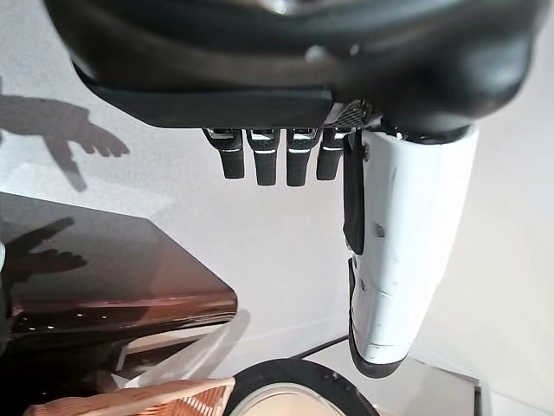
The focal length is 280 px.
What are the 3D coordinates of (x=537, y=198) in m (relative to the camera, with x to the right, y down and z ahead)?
(0.916, -0.016, 1.008)

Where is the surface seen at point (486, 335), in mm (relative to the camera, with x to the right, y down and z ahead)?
(834, 552, 1153)

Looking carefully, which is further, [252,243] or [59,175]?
[252,243]

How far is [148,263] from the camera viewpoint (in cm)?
41.7

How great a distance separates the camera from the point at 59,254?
1.111 feet

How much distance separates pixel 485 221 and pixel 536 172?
0.784ft

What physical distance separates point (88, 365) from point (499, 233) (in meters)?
1.312

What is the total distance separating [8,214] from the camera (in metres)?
0.384

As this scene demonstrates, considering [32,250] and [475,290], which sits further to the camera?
[475,290]

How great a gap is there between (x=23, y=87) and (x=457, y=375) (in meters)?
1.721

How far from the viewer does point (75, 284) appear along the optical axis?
11.59 inches

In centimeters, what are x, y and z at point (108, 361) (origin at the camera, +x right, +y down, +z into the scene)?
(-20.7, 18.5, 32.2)

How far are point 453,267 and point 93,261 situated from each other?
1313 mm

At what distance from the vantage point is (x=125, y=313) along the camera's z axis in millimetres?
304

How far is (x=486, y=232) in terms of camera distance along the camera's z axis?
1111 millimetres

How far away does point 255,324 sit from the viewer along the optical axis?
989 mm

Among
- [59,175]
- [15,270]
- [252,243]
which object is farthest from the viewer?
[252,243]

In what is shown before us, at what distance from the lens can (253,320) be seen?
0.973 m

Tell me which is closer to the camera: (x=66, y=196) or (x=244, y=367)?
(x=66, y=196)

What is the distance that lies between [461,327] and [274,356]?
32.38 inches

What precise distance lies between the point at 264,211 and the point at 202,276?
0.489m

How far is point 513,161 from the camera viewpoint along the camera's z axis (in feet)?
3.390

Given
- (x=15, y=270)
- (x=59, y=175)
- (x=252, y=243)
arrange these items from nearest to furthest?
(x=15, y=270) → (x=59, y=175) → (x=252, y=243)
